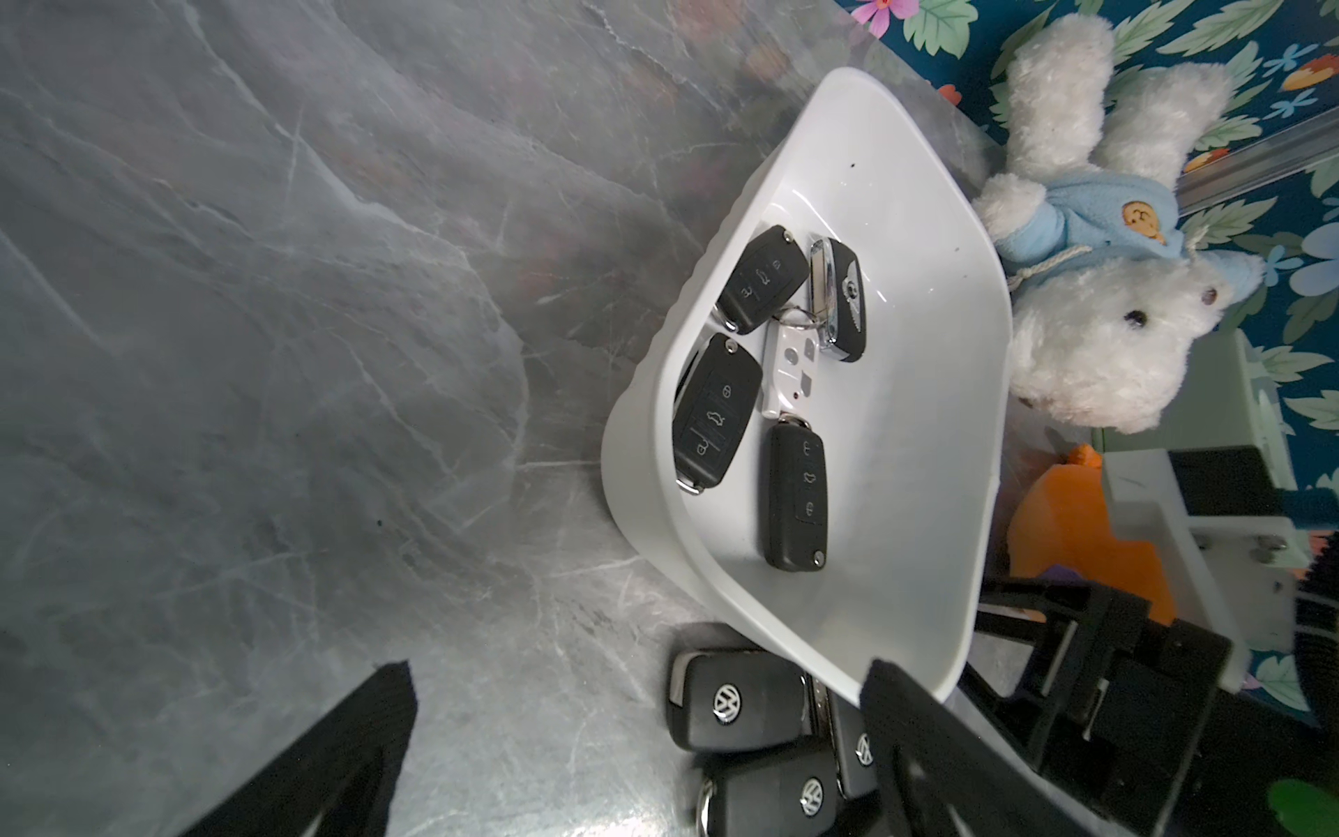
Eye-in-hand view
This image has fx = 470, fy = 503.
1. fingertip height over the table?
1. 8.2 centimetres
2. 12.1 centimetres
1
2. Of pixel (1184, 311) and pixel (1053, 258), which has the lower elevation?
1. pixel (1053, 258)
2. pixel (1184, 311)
1
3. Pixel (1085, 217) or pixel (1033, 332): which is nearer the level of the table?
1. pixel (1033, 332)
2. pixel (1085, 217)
1
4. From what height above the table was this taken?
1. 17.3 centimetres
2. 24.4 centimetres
1
